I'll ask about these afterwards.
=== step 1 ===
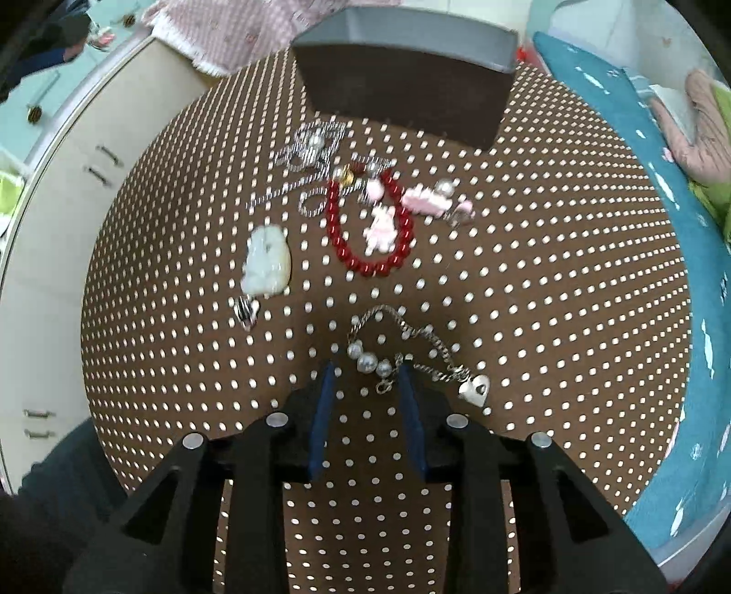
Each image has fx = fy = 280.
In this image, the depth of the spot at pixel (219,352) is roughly 0.145 metres.
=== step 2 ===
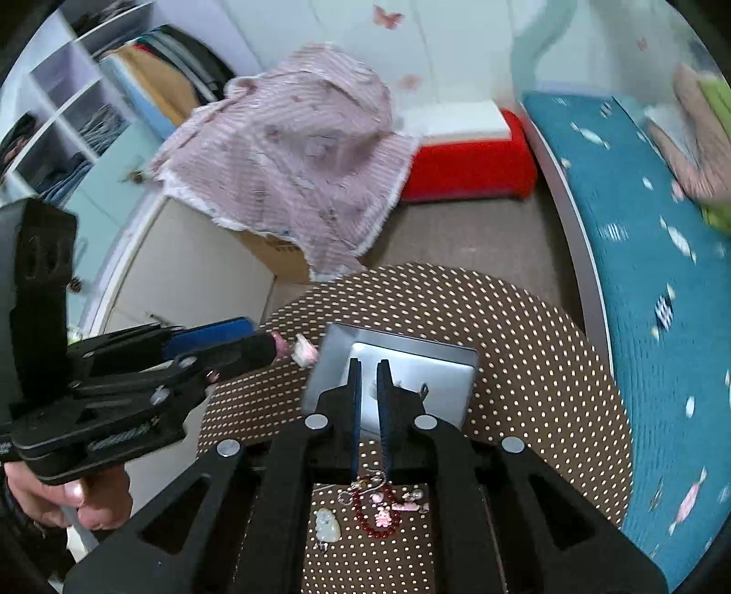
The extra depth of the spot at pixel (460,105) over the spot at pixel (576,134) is 0.335 metres.
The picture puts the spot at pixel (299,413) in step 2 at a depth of 0.311 metres.
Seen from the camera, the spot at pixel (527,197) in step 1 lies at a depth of 0.150 metres.
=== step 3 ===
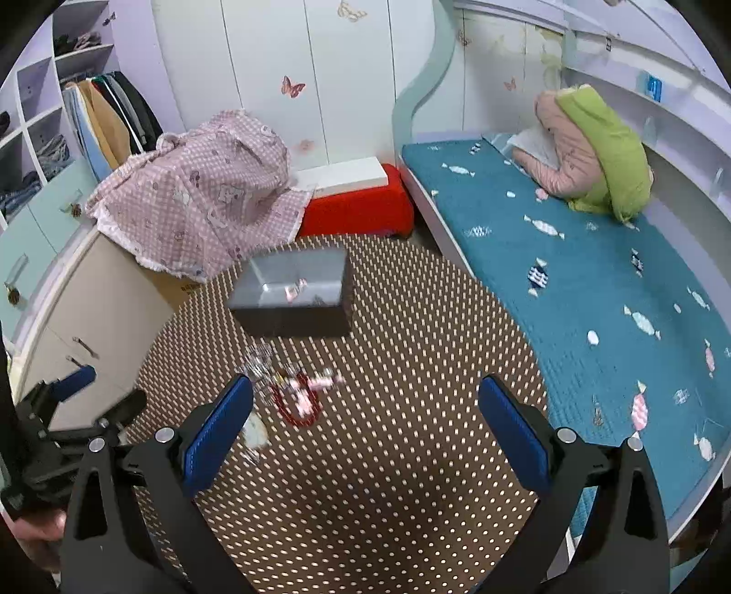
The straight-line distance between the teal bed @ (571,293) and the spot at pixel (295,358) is 0.772 metres.
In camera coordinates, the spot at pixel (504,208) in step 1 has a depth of 0.150 metres.
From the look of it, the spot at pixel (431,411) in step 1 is 0.083 metres from the camera.
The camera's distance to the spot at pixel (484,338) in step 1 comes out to 0.132 metres.
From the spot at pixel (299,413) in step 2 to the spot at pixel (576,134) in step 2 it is 1.188 metres.
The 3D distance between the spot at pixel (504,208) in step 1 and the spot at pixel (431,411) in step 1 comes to 0.129 metres.
